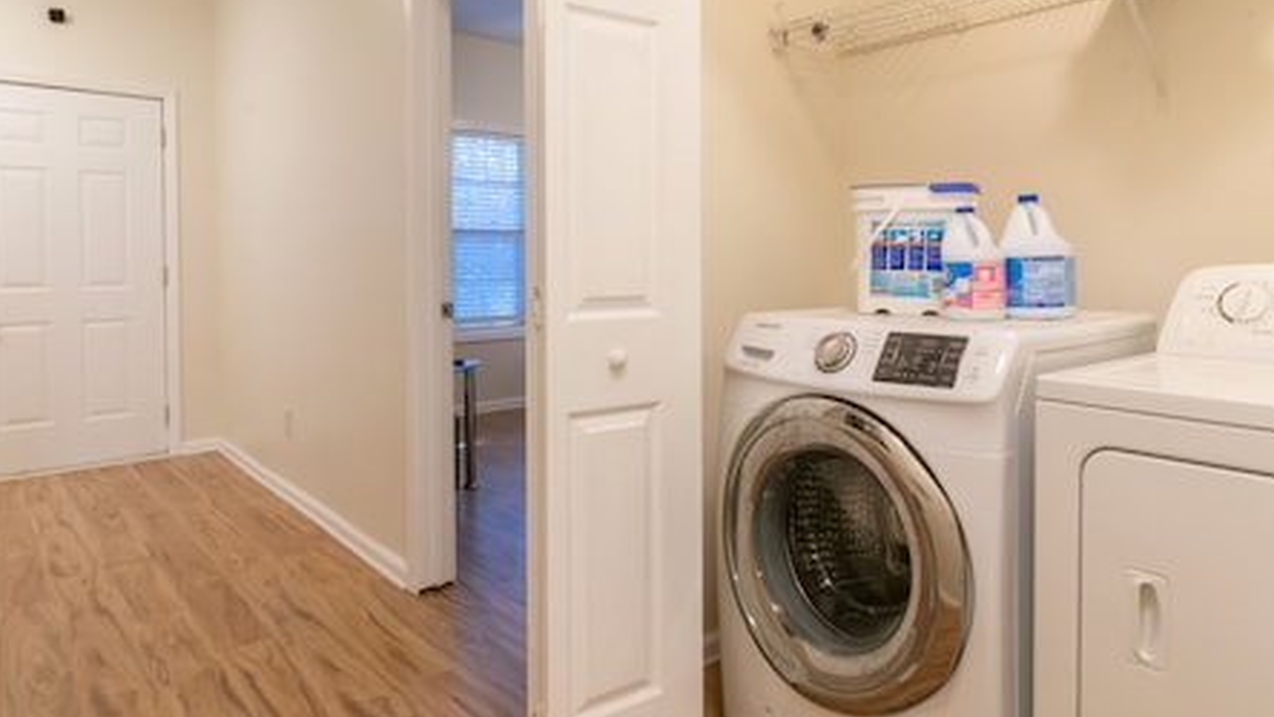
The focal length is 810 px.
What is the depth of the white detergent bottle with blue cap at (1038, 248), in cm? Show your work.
Edges: (1031, 193), (1043, 317)
Actual size: about 25.5 cm
Size in pixels = sqrt((1043 - 1031)^2 + (317 - 193)^2) = 125 px
Distance from the camera = focal length * actual size / size in pixels = 810 * 25.5 / 125 = 165.2 cm
